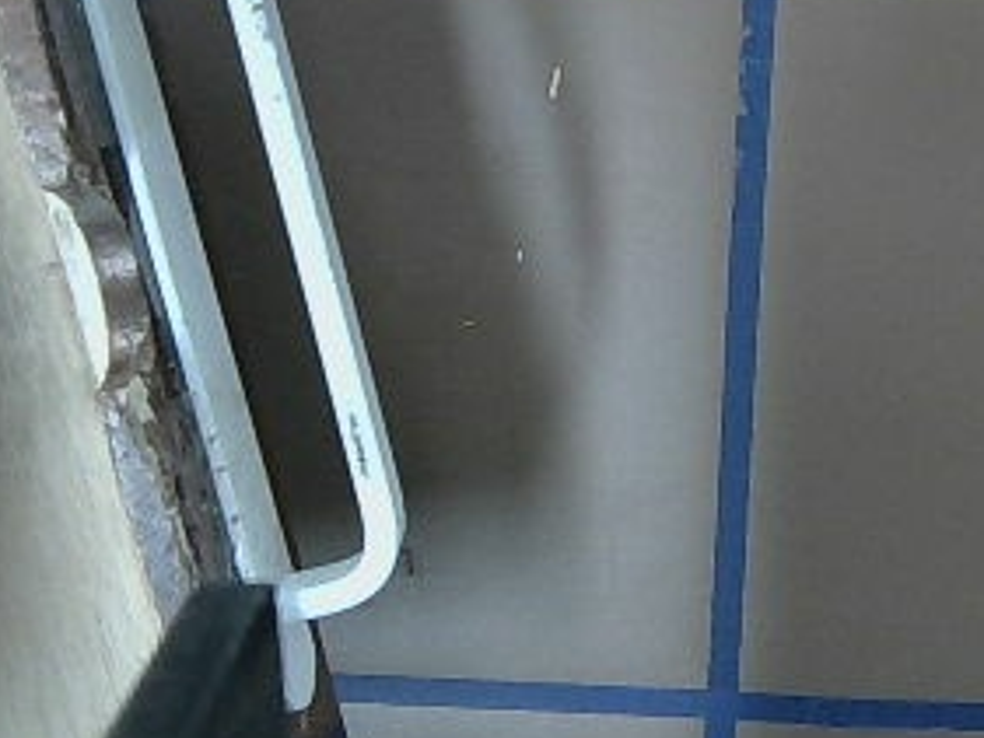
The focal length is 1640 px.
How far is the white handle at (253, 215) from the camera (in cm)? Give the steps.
Actual size ~ 3.6 cm
Edges: (149, 243), (325, 196)
Size in pixels = sqrt((325 - 149)**2 + (243 - 196)**2) = 182 px
Depth = focal length * actual size / size in pixels = 1640 * 3.6 / 182 = 32.4 cm
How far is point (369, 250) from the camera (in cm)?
49.8
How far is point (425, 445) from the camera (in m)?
0.508
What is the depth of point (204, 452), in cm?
34.0
